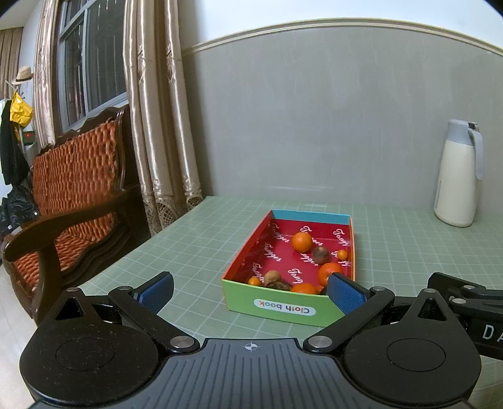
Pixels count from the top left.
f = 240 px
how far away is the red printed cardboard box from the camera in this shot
45.2 cm.
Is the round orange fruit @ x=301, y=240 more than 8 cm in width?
No.
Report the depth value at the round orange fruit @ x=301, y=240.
42.0 cm.
